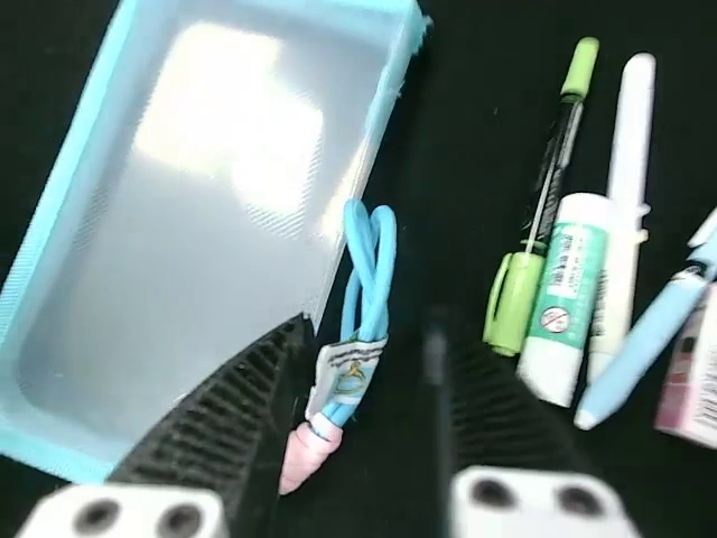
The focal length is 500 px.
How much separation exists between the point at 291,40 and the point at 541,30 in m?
0.11

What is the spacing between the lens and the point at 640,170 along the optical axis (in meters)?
0.21

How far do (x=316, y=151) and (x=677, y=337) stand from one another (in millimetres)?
163

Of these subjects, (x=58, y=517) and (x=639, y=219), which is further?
(x=639, y=219)

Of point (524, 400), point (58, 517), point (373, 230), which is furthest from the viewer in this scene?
point (373, 230)

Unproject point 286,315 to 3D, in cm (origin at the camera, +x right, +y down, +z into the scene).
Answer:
(-3.2, 1.9, 20.3)

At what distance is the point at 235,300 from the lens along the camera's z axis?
20.4cm

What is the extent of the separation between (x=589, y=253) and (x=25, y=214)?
230mm

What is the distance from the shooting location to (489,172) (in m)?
0.21

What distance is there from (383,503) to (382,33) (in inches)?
7.65

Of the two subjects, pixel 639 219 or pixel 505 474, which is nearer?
pixel 505 474

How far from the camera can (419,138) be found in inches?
8.57

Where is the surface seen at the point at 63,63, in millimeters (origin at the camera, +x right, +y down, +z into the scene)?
(-134, -91, 224)

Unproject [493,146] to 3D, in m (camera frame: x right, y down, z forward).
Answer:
(0.055, -0.053, 0.217)

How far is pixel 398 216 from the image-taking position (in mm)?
211

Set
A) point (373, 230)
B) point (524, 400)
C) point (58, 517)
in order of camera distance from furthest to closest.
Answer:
point (373, 230)
point (524, 400)
point (58, 517)

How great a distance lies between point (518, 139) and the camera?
21.8 cm

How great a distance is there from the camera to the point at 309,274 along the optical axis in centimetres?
20.5

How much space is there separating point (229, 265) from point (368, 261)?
0.07 meters

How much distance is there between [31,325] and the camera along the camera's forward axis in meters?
0.20

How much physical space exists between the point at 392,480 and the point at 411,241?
94 mm

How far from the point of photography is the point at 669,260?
207mm
